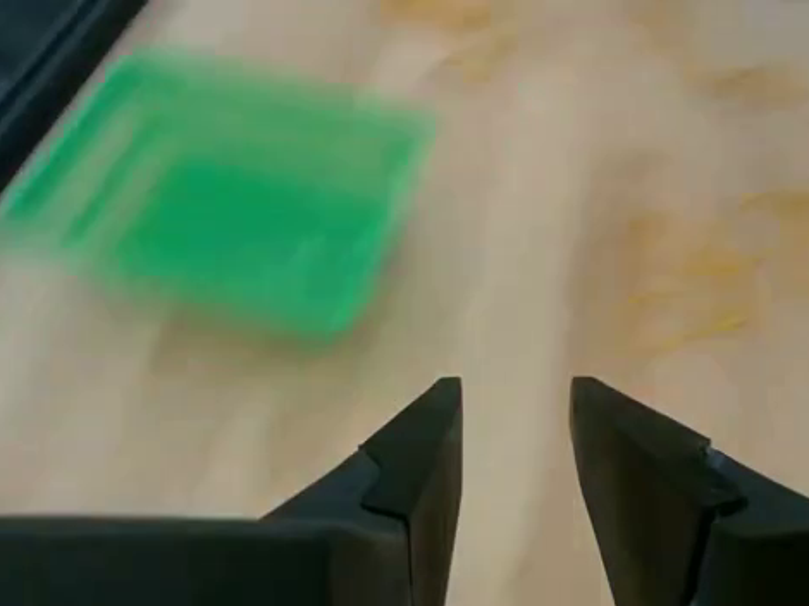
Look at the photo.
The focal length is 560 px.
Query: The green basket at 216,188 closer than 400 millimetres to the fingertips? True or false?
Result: True.
